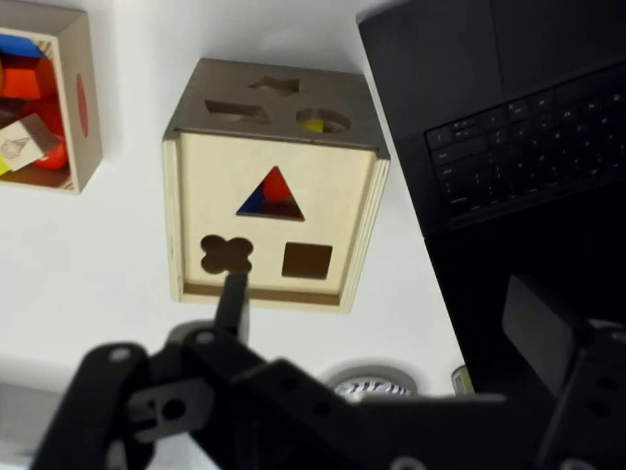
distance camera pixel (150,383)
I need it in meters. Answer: 0.108 metres
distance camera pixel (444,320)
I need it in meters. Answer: 0.564 metres
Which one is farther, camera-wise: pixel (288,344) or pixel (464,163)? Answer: pixel (288,344)
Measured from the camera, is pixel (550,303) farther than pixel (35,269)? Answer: no
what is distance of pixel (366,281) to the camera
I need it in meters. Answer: 0.525 metres
